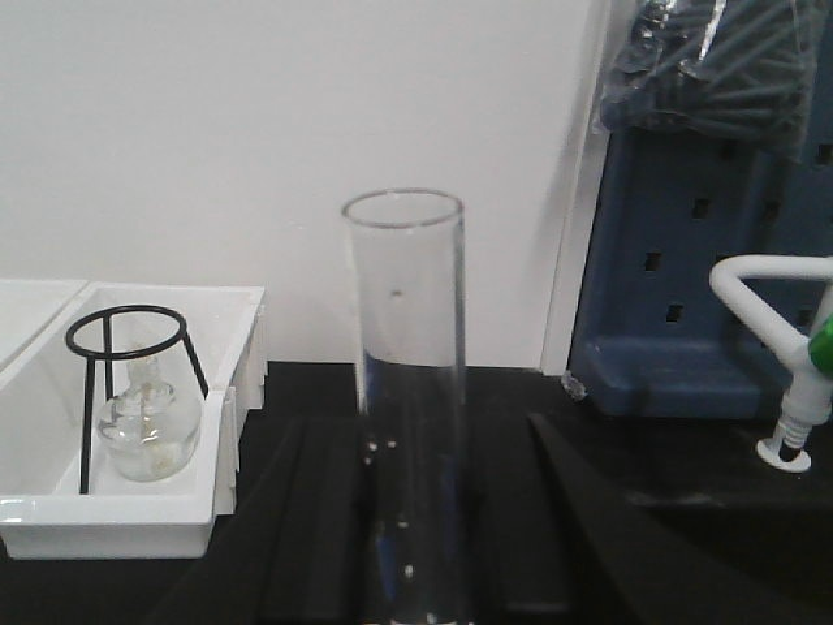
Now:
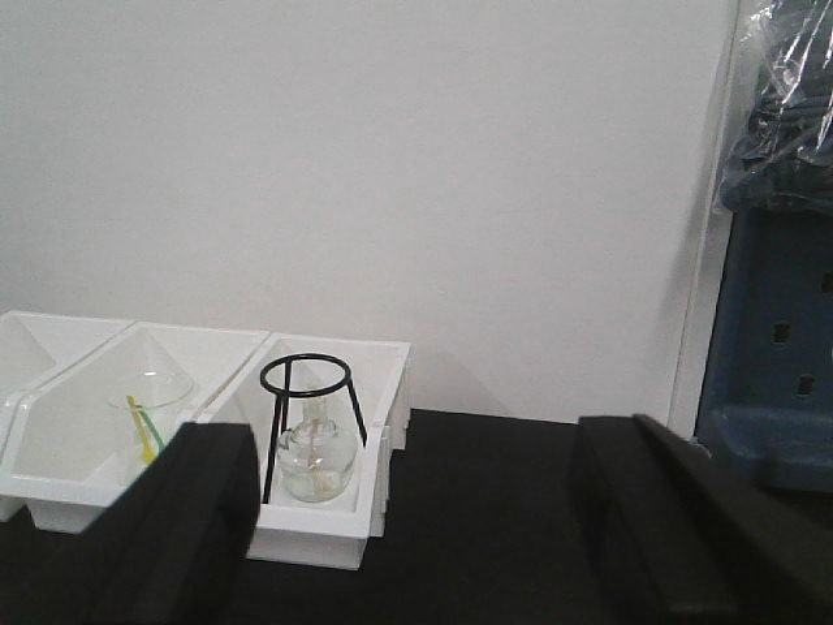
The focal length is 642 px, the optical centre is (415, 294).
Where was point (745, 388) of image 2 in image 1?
[617, 319]
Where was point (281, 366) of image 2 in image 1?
[97, 322]
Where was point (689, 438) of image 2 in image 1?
[562, 372]
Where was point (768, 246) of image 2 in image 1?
[643, 170]
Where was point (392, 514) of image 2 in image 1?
[243, 487]
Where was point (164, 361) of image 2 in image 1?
out of view
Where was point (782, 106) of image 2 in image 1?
[668, 12]
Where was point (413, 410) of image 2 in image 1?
[270, 363]
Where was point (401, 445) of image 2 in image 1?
[257, 405]
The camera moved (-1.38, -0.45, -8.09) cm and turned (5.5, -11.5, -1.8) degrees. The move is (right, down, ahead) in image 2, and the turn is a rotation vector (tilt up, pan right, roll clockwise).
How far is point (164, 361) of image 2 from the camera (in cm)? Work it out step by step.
In image 1: out of view, so can't triangulate
Depth by eye ≈ 73.1 cm
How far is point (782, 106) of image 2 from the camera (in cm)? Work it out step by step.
In image 1: (668, 12)
Lens distortion: small
Without the rotation = (668, 12) rotated by (-5.5, 11.5, 1.8) degrees = (827, 68)
Parallax in x = 827 - 782 = 45 px
Pixels from centre = 827 - 415 = 412 px
Depth = (focal length · move right - pixels from centre · move ahead) / parallax = (642 · (-1.38) - 412 · (-8.09)) / 45 = (-885.96 - (-3333.08)) / 45 = 2447.12 / 45 = 54.4 cm
